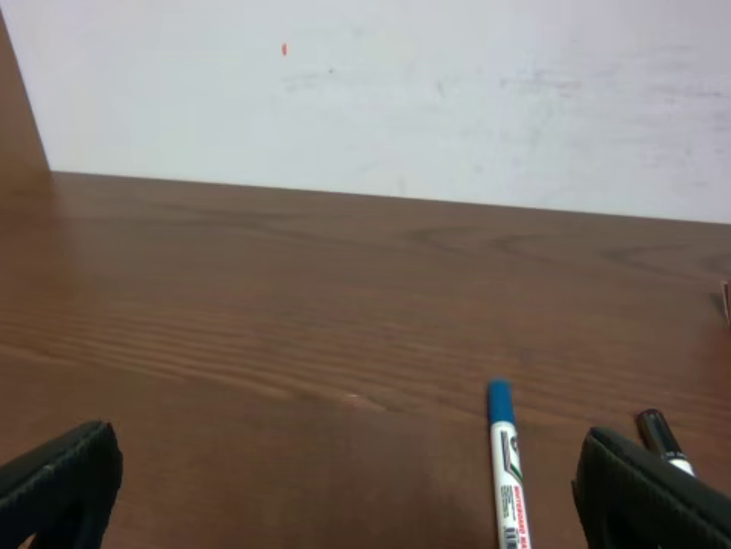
The distance between the lens and the spot at pixel (273,221) is 571 millimeters.
Measured from the camera, the spot at pixel (421,185) is 620 millimeters away.
From the viewpoint of this photo, the spot at pixel (19,48) is 625 millimeters away.
From the camera's viewpoint, the farther of the spot at pixel (693,343) and the spot at pixel (591,109) is the spot at pixel (591,109).
The camera is separated from the spot at pixel (587,185) by 582 millimeters.
The spot at pixel (446,407) is at a depth of 330 millimeters.
The segment joining the spot at pixel (421,185) and the spot at pixel (587,185) has a length of 192 millimeters.
